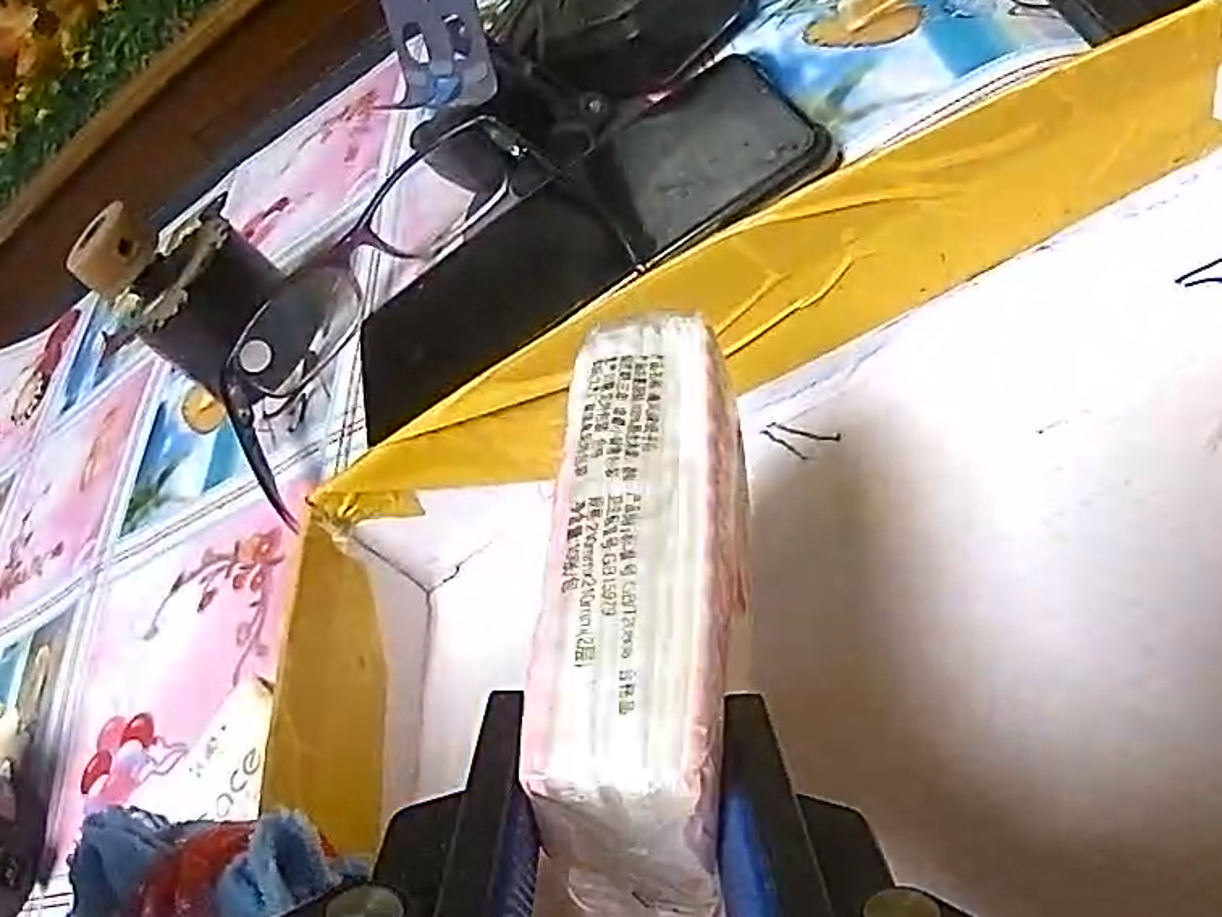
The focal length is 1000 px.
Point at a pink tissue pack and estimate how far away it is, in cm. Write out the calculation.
Position in the image: (647, 597)
Endpoints: (539, 619), (734, 634)
Apparent size = sqrt((734 - 539)^2 + (634 - 619)^2) = 196 px
Actual size: about 2.2 cm
Depth = focal length * actual size / apparent size = 1000 * 2.2 / 196 = 11.2 cm
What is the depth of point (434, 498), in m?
0.23
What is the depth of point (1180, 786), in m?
0.12
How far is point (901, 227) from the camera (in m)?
0.18
